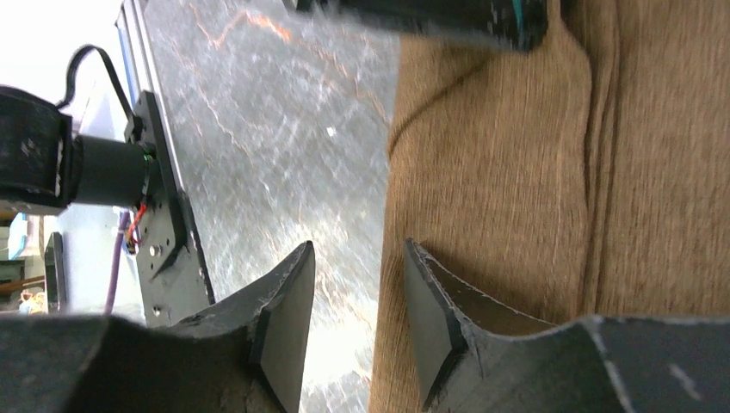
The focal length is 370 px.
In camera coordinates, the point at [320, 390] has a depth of 196 mm.
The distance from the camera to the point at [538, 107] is 123 mm.
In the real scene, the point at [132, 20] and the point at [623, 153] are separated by 573 mm, point to point.
